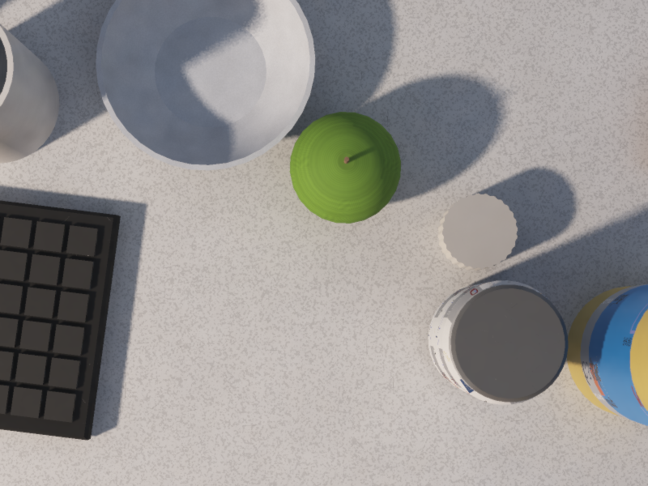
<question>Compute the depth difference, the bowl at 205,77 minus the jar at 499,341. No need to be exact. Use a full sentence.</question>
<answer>The distance from the camera to the bowl at 205,77 exceeds that to the jar at 499,341 by 11cm.</answer>
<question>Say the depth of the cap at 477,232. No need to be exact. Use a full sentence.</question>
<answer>The depth of the cap at 477,232 is 70cm.</answer>
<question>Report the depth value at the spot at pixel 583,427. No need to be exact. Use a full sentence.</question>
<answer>The z-distance from the camera to the spot at pixel 583,427 is 72cm.</answer>
